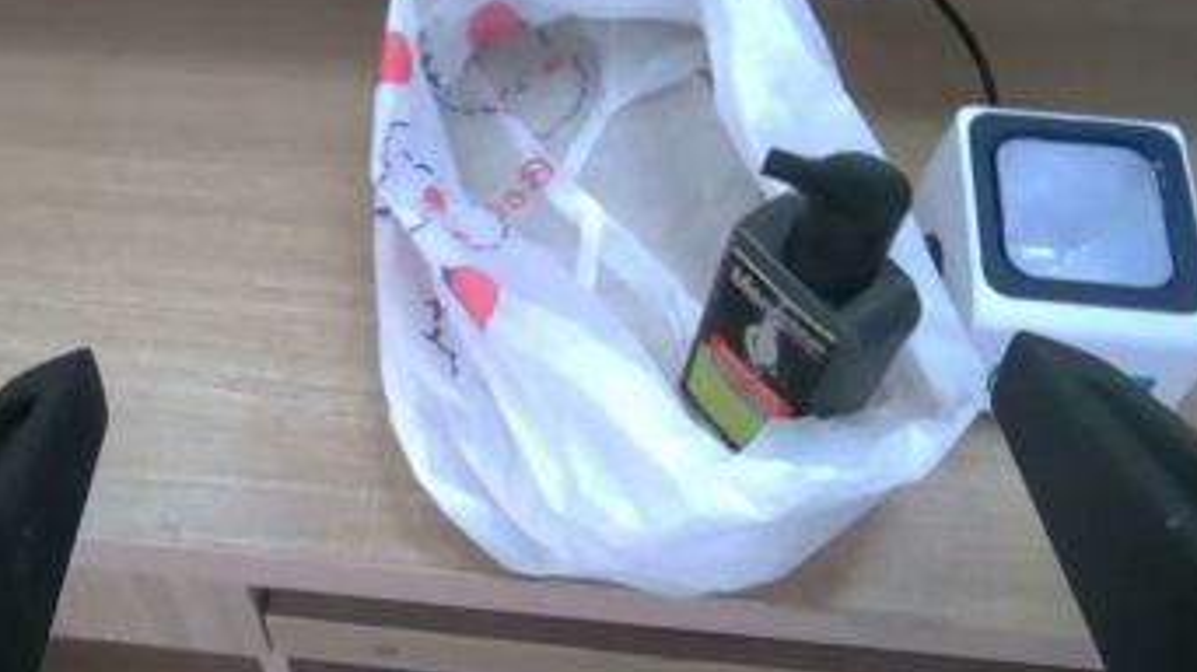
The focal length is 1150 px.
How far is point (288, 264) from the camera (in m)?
0.499
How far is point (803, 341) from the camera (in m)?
0.382
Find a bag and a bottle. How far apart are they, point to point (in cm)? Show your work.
Bag: pixel (603, 64), depth ≈ 55.9 cm
Bottle: pixel (813, 302), depth ≈ 37.2 cm
Difference across the image ≈ 14.3 cm
Depth difference = 55.9 - 37.2 = 18.7 cm
Straight-line distance = sqrt(difference across the image^2 + depth difference^2) = sqrt(14.3^2 + 18.7^2) = 23.5 cm
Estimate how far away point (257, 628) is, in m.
0.528
